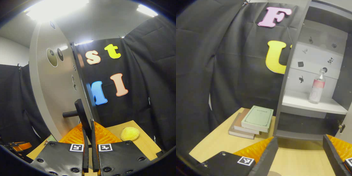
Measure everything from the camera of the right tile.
The bottle at [317, 86] is at a depth of 50.4 centimetres.
Straight-line distance, the white shelf at [312, 106] to the point at [304, 81]: 31.9 centimetres.
Measured point to point, the point at [295, 30] and the bottle at [317, 86] are 79.9 centimetres apart.
